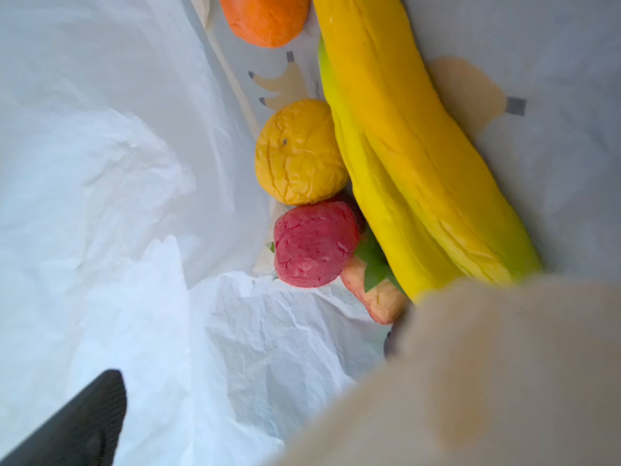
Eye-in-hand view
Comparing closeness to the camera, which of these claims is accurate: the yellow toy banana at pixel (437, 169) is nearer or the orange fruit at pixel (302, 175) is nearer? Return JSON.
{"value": "the yellow toy banana is nearer"}

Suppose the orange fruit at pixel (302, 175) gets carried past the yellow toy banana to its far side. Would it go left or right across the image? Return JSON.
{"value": "right"}

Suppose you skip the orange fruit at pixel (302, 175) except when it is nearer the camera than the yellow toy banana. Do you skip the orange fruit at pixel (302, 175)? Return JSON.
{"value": "yes"}

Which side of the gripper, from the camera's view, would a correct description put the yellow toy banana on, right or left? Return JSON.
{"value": "right"}

